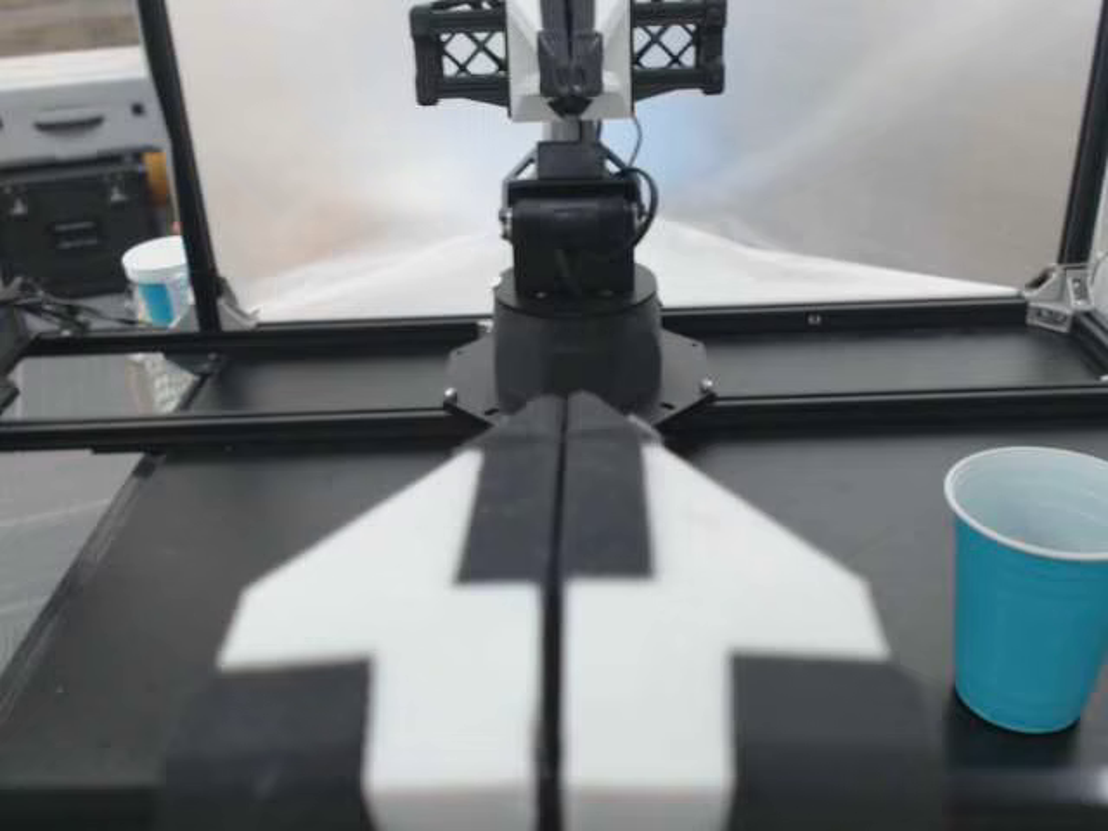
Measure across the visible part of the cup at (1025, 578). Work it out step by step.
Real span: about 14.0 cm
Opposite edges: (1025, 447), (1025, 733)
Span in pixels = 733 - 447 = 286 px
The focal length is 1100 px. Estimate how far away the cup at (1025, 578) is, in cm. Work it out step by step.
Distance from the camera = focal length * real span / span in pixels = 1100 * 14.0 / 286 = 53.8 cm
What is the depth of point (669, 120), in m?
0.986
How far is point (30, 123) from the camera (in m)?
2.427
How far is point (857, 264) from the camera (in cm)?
104.7
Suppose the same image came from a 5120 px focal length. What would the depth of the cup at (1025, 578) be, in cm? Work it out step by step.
Distance from the camera = focal length * real span / span in pixels = 5120 * 14.0 / 286 = 250.6 cm
